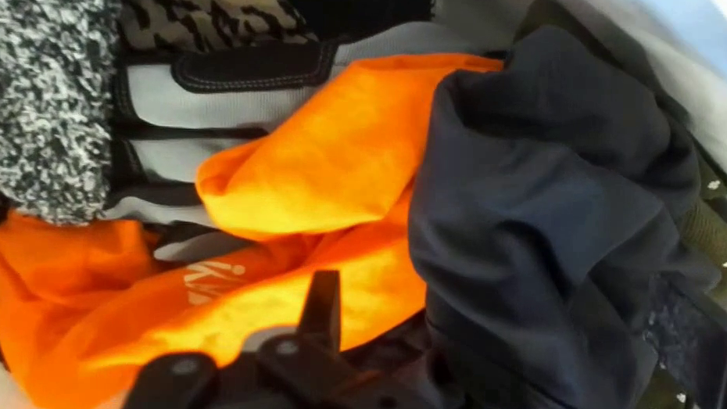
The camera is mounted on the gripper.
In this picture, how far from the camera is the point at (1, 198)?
Approximately 24.6 centimetres
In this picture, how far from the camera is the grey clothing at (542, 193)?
Approximately 16.0 centimetres
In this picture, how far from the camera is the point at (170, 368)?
Approximately 10.6 centimetres
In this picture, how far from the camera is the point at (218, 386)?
Approximately 10.9 centimetres
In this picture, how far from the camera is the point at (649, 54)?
Approximately 17.7 centimetres
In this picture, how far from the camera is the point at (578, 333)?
Approximately 16.2 centimetres
